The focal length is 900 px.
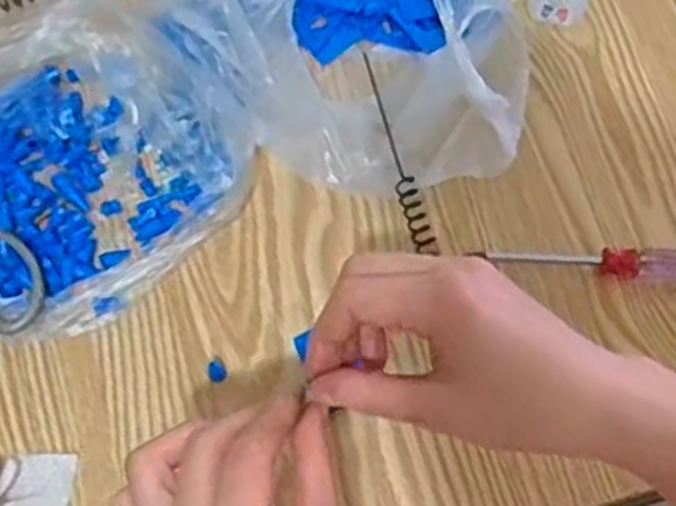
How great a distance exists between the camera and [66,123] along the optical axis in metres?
0.542

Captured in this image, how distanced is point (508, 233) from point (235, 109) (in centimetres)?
16.9

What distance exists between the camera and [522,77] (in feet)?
1.746

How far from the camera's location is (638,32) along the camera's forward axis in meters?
0.554

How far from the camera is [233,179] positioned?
0.502m

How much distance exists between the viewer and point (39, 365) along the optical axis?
0.491 m

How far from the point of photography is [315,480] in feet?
1.142

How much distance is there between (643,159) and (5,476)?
1.278ft

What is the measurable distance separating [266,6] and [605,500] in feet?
1.096

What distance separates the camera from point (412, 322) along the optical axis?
0.327 metres

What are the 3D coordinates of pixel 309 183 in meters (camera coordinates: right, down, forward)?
(-0.015, -0.039, 0.524)

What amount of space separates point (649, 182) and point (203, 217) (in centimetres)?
25.7

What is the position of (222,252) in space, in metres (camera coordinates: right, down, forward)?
(-0.063, 0.000, 0.511)

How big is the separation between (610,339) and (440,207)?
12.1 cm

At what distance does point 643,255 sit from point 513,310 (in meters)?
0.186

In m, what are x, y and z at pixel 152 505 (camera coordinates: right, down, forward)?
(-0.069, 0.095, 0.342)

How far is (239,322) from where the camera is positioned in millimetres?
495

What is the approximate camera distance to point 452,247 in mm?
499
